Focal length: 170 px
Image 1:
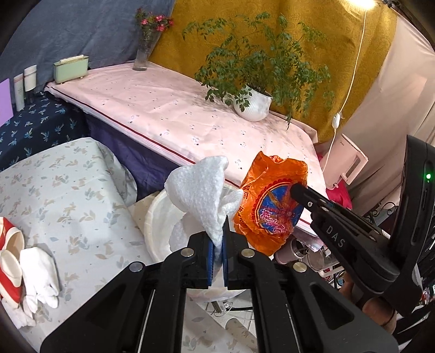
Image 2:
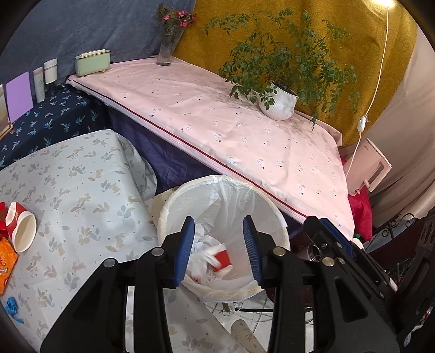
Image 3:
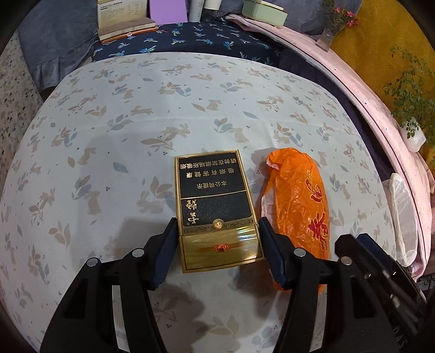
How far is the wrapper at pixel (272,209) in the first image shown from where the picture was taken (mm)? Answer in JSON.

{"value_mm": 193}

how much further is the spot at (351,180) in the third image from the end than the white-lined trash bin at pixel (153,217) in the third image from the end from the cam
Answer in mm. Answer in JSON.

{"value_mm": 297}

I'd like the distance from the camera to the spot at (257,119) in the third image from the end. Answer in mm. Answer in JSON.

{"value_mm": 683}

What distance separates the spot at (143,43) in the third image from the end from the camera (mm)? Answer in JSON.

{"value_mm": 701}

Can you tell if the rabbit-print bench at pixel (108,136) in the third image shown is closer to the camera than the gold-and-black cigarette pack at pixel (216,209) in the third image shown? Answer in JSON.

{"value": false}

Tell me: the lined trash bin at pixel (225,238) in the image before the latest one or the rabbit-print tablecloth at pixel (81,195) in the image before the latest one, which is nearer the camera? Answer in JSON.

{"value": "rabbit-print tablecloth"}

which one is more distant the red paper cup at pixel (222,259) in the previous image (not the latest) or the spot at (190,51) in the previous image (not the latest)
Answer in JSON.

{"value": "spot at (190,51) in the previous image (not the latest)"}

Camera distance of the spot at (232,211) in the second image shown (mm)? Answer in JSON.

{"value_mm": 424}

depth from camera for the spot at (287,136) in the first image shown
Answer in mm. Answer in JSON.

{"value_mm": 735}

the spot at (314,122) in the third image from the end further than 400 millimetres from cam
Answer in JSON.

{"value": true}

